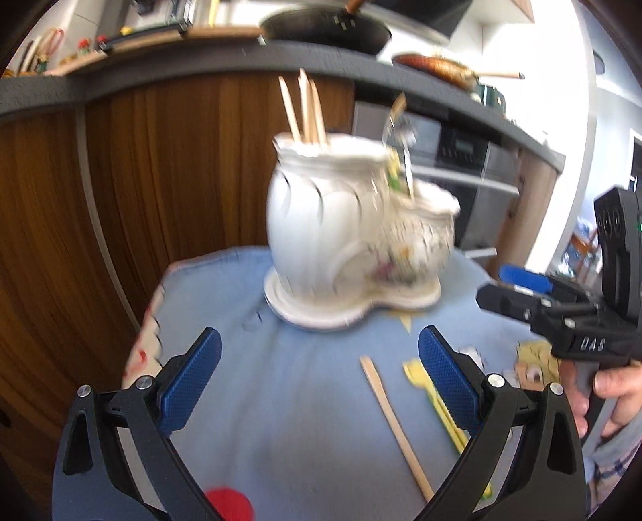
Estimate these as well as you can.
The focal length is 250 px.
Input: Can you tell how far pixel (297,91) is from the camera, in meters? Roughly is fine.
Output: 0.32 meters
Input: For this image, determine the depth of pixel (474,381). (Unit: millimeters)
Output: 63 millimeters
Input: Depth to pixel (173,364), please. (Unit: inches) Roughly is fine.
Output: 3 inches
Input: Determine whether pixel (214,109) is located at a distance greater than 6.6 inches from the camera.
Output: yes
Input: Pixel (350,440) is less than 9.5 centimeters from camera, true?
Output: no
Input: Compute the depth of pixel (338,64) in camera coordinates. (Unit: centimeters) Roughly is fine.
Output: 28 centimeters
